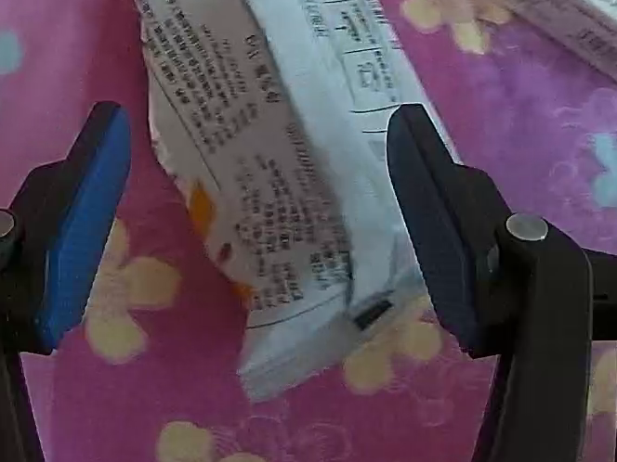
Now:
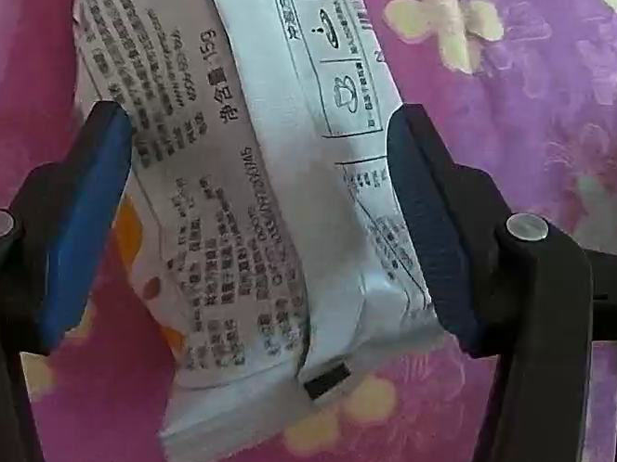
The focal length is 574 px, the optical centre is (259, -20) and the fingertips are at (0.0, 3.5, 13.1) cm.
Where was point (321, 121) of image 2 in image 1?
[350, 99]
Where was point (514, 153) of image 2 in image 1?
[529, 120]
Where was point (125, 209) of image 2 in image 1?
[196, 189]
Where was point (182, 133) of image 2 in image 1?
[238, 120]
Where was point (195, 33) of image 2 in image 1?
[241, 39]
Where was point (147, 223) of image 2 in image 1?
[216, 198]
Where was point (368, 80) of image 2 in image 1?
[387, 64]
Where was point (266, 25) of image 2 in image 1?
[297, 28]
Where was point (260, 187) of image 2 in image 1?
[303, 154]
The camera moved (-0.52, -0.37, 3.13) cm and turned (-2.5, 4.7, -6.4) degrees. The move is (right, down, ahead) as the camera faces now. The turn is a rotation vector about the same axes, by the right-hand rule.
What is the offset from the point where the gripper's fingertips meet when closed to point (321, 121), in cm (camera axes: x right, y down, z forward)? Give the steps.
In image 1: (350, 99)
Lens distortion: small
Without the rotation = (350, 99) rotated by (2.5, -4.7, 6.4) degrees = (290, 79)
Disparity in y = 79 - 121 = -42 px
Pixels from centre = 79 - (-20) = 99 px
Depth = (focal length × move down - pixels from centre × move ahead) / disparity = (574 × (-0.37) - 99 × 3.13) / (-42) = (-212.38 - 309.87) / (-42) = -522.25 / (-42) = 12.4 cm
Right of the camera = (x - centre x) × depth / focal length = (321 - 259) × 12.4 / 574 = 1.3 cm
Down from the camera = (y - centre y) × depth / focal length = (121 - (-20)) × 12.4 / 574 = 3.0 cm
Offset = (right, down, depth) - fingertips = (1.3, 3.0, 12.4) - (0.0, 3.5, 13.1) = (1.3, -0.5, -0.7) cm
If I closed now, would that point be between the fingertips? yes
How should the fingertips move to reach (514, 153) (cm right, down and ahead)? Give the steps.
In image 1: (529, 120)
Lens distortion: large, but it has little effect on this depth
Without the rotation = (529, 120) rotated by (2.5, -4.7, 6.4) degrees = (456, 115)
Disparity in x = 456 - 514 = -58 px
Pixels from centre = 456 - 259 = 197 px
Depth = (focal length × move right - pixels from centre × move ahead) / disparity = (574 × (-0.52) - 197 × 3.13) / (-58) = (-298.48 - 616.61) / (-58) = -915.09 / (-58) = 15.8 cm
Right of the camera ≈ 7.8 cm
Down from the camera ≈ 5.3 cm
Offset = (right, down, depth) - fingertips = (7.8, 5.3, 15.8) - (0.0, 3.5, 13.1) = (7.8, 1.8, 2.7) cm
If I closed now, would that point be between the fingertips? no
